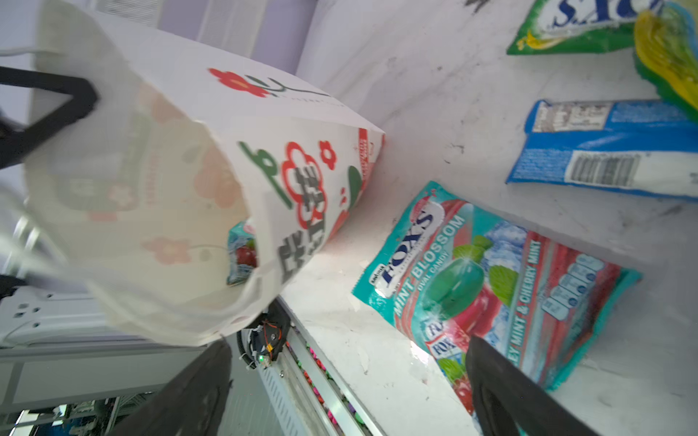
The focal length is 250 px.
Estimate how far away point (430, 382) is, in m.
0.213
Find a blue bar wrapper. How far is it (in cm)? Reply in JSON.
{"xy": [609, 146], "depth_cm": 15.1}
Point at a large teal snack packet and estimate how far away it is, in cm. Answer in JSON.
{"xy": [464, 276], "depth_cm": 18.2}
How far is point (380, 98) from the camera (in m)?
0.366
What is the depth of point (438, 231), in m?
0.212
